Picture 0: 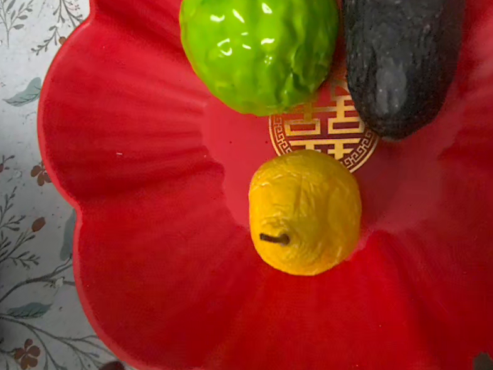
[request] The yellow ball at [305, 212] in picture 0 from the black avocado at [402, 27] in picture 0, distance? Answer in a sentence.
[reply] The vector from the yellow ball at [305, 212] in picture 0 to the black avocado at [402, 27] in picture 0 has a length of 3.1 in.
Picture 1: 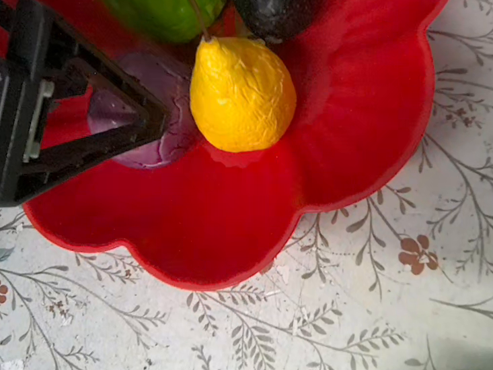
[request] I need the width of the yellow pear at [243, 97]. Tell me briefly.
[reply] The yellow pear at [243, 97] measures 2.0 in across.
